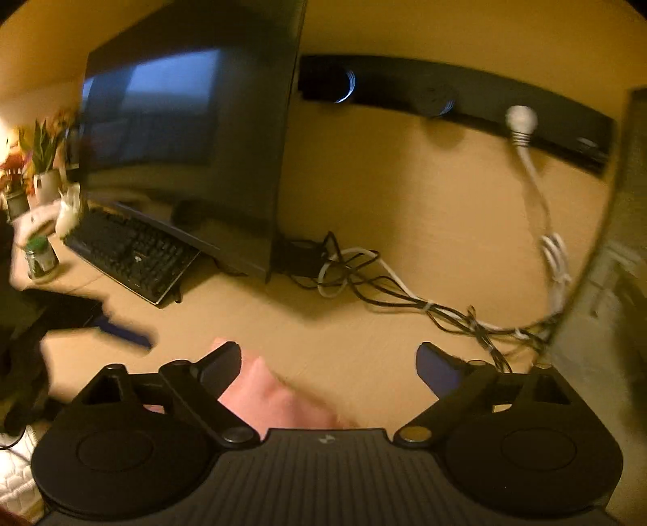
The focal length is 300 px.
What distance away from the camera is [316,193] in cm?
51.3

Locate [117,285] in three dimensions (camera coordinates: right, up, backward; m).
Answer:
(-0.366, -0.015, -0.436)

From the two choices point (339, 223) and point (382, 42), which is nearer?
point (382, 42)

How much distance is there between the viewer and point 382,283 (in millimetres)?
501

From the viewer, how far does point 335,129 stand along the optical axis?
17.53 inches

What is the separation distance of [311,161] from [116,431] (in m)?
0.50

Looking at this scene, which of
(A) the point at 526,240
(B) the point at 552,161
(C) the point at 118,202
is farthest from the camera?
(C) the point at 118,202

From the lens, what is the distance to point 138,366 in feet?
1.03

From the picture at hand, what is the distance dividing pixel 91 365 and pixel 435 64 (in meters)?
0.60

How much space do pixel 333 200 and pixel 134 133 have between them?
15.32 inches

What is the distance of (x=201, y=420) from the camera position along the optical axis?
0.06 metres

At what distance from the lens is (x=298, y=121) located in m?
0.47

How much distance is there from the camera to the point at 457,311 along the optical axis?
44.7 cm

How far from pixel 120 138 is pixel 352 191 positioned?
0.47 m

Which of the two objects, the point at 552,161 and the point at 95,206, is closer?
the point at 552,161

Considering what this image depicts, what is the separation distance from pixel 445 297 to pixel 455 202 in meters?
0.15

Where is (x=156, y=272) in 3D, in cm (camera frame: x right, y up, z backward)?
(-27.4, 0.7, -43.0)

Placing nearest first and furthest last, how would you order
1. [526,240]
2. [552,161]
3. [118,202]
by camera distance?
1. [552,161]
2. [526,240]
3. [118,202]

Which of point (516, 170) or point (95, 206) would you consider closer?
point (516, 170)

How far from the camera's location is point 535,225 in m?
0.34

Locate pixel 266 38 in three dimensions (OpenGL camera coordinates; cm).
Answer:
(-6.5, 25.7, -24.5)

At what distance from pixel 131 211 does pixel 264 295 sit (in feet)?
1.05

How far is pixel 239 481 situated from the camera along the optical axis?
4.2 centimetres
